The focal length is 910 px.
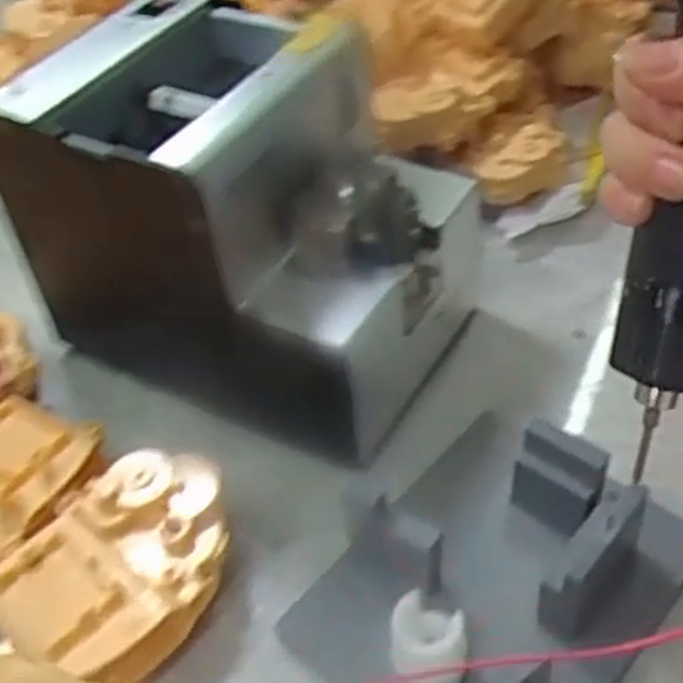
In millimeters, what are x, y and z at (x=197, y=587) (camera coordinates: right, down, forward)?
(-54, 92, 343)

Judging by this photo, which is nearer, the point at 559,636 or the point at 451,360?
the point at 559,636

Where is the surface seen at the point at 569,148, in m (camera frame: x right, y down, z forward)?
(0.133, -0.112, 0.527)

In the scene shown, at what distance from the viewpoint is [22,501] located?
1.203ft

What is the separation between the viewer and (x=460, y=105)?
498 millimetres

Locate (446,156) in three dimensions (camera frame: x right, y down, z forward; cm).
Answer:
(5.8, -10.3, 50.4)

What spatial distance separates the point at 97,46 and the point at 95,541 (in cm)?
22.2

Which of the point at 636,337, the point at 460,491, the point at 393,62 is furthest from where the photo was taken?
the point at 393,62

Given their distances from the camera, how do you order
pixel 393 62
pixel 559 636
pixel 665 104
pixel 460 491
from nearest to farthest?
pixel 665 104
pixel 559 636
pixel 460 491
pixel 393 62

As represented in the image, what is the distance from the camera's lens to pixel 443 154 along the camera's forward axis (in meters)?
0.504

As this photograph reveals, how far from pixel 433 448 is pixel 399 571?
68mm

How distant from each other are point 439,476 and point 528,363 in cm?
8.4

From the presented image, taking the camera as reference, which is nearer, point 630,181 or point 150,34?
point 630,181

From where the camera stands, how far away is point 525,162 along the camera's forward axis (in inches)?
19.76

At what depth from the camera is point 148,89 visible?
40.2 centimetres

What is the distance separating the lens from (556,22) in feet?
1.785

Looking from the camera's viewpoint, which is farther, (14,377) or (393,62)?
(393,62)

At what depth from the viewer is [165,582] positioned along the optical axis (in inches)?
13.41

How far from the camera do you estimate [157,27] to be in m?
0.423

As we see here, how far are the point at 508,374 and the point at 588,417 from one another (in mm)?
44

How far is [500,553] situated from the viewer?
0.365m

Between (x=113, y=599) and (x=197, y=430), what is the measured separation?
11.1cm

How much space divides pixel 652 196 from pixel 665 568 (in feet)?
0.543
